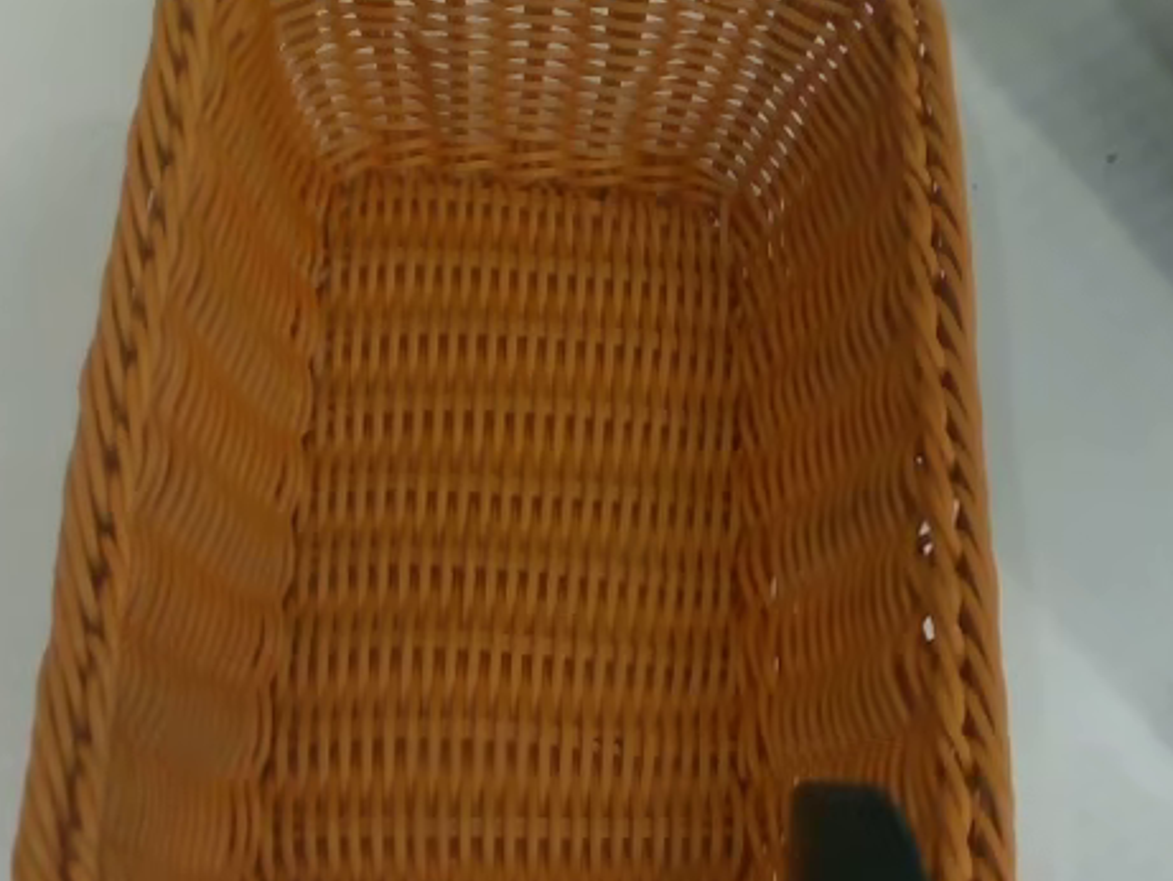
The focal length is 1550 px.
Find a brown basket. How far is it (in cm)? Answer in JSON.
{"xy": [527, 507], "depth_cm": 42.5}
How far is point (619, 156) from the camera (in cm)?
46.6
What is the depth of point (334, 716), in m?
0.396
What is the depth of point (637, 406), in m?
0.442
